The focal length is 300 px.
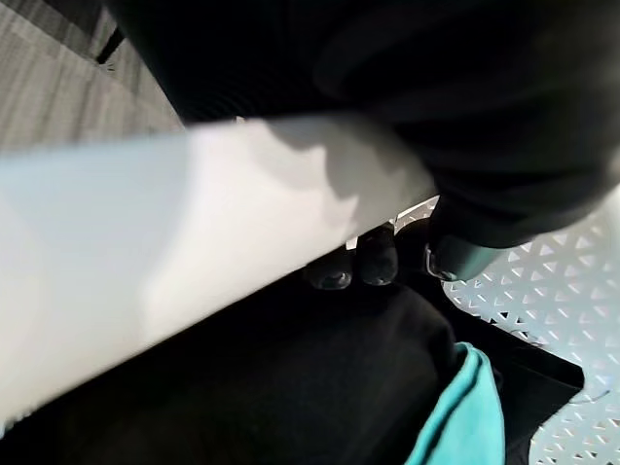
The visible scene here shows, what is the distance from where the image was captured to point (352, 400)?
100 mm

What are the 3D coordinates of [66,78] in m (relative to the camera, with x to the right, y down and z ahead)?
(-0.671, -0.425, 0.873)

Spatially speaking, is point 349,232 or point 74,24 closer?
point 349,232

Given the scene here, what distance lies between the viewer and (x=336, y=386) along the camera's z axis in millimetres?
102

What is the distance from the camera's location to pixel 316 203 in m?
0.069

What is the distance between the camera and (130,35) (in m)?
0.068

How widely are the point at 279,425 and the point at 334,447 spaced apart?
0.063ft

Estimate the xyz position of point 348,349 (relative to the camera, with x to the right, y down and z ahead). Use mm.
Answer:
(15, 44, 111)

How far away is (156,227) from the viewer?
2.12 inches

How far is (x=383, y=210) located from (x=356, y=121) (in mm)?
26

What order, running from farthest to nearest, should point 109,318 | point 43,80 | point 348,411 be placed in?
1. point 43,80
2. point 348,411
3. point 109,318

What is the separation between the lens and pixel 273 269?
0.070 m

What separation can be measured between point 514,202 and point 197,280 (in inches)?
2.65

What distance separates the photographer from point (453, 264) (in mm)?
99

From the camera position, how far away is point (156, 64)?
73 millimetres

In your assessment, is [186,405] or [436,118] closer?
[436,118]

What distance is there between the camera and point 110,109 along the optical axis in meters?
0.949

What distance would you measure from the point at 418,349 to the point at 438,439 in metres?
0.030

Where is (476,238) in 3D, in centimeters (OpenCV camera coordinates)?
(4.8, 0.2, 8.6)

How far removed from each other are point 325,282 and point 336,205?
42 millimetres

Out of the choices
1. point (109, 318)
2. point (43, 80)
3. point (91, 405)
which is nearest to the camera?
point (109, 318)

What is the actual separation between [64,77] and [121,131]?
18.1cm

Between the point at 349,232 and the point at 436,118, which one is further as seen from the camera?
the point at 349,232
